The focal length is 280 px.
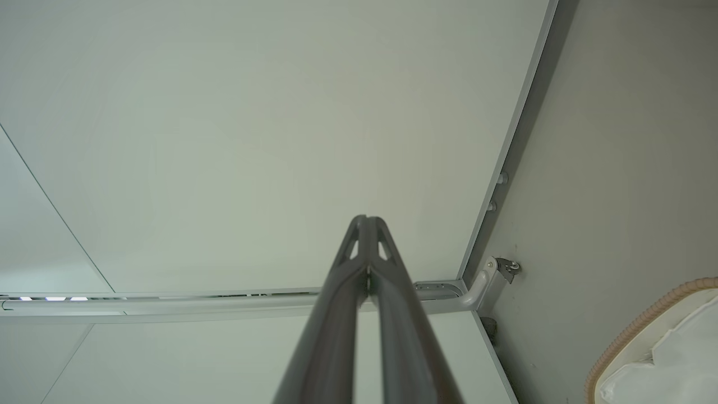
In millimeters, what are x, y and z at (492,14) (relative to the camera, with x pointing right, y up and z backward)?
(261, 363, -522)

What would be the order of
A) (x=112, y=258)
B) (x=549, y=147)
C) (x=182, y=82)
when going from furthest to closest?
(x=112, y=258) > (x=549, y=147) > (x=182, y=82)

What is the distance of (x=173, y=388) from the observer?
64.1 cm

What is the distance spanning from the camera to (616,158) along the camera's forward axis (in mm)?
469

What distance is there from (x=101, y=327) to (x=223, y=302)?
0.33 metres

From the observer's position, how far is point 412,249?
2.839ft

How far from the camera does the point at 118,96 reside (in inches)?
21.42

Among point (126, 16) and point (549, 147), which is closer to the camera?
point (126, 16)

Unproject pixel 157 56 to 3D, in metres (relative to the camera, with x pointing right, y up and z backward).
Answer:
(-0.386, 0.280, -0.516)

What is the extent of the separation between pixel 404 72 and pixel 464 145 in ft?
0.77

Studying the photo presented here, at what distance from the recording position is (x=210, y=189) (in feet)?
2.24

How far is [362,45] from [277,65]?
175 mm

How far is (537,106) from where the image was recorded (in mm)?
660

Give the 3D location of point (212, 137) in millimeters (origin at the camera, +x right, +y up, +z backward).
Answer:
(-325, 143, -614)

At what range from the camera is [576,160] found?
0.55 metres

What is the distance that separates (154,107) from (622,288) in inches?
37.80

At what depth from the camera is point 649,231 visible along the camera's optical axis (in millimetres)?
415

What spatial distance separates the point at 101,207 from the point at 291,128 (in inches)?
21.17

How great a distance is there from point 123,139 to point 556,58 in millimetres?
980

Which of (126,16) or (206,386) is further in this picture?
(206,386)

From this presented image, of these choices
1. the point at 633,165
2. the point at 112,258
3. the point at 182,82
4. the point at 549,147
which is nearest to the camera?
the point at 633,165

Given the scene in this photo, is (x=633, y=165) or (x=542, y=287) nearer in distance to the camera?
(x=633, y=165)

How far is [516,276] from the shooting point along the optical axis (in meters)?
0.75
